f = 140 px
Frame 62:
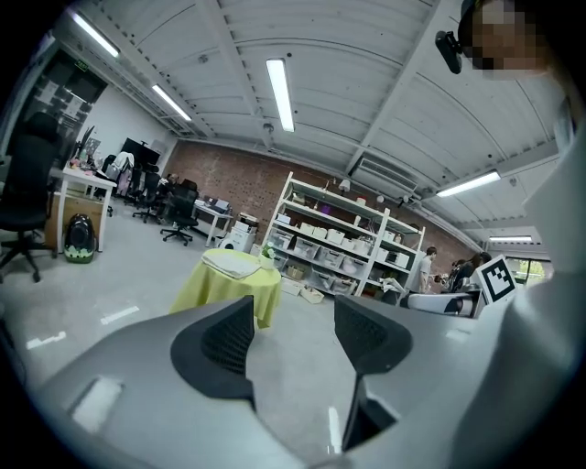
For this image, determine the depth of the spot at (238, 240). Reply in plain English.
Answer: The spot at (238, 240) sits about 8.5 ft away.
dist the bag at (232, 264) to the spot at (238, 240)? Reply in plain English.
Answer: 6.7 ft
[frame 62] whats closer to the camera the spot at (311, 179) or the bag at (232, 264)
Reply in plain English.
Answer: Pretty sure it's the bag at (232, 264).
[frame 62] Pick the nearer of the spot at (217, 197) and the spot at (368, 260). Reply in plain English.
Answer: The spot at (368, 260) is closer to the camera.
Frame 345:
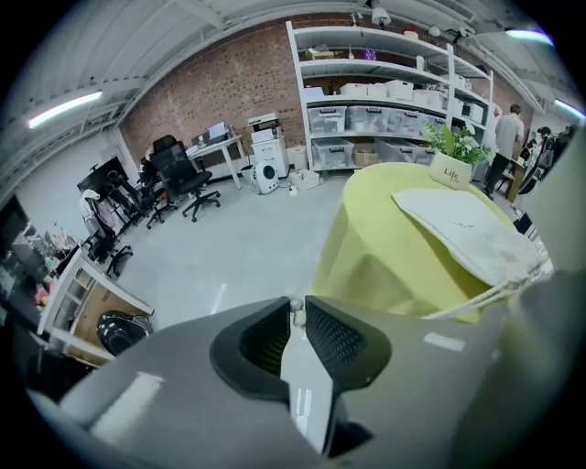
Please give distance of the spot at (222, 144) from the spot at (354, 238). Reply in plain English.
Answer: I get 7.0 ft.
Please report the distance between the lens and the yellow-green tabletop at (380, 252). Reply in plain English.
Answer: Roughly 0.6 ft.
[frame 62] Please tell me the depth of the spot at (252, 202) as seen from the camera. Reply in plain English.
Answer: The depth is 10.3 ft.
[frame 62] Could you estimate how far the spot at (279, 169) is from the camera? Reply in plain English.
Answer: Roughly 10.3 ft.
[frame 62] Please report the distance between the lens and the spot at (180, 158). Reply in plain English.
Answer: That's 11.0 ft.
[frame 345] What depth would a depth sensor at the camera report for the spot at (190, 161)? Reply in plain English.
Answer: Roughly 5.3 ft.
